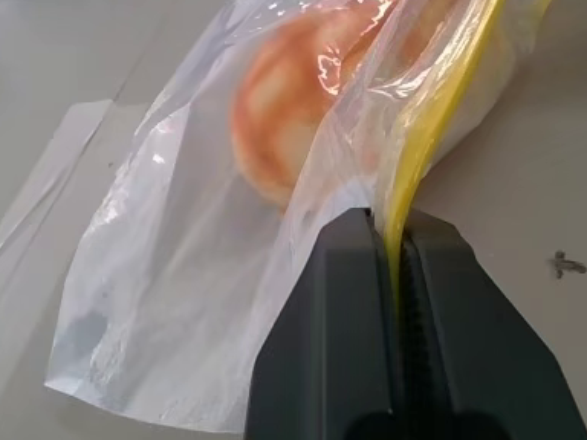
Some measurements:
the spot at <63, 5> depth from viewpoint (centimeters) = 42.5
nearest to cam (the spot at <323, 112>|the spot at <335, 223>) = spot at <335, 223>
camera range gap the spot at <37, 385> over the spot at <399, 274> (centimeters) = 13.2
